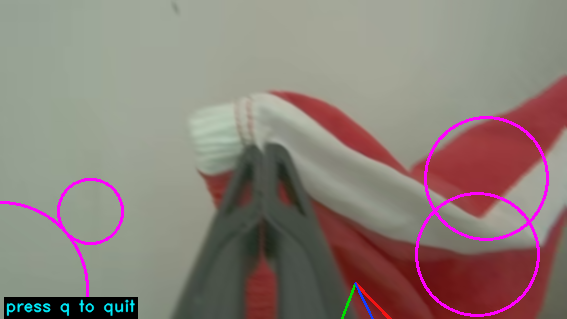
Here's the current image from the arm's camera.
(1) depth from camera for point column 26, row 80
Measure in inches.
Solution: 9.9 in
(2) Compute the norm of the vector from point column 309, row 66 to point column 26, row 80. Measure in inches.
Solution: 8.9 in
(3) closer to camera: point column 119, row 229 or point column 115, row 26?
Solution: point column 115, row 26
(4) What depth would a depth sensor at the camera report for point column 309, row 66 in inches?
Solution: 14.0 in
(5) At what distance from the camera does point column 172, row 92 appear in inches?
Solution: 11.9 in
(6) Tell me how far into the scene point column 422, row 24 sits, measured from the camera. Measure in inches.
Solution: 15.8 in
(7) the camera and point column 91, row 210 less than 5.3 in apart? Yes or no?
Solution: no
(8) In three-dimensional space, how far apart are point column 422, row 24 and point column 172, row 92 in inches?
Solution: 10.4 in
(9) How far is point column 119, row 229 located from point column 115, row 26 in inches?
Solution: 6.4 in
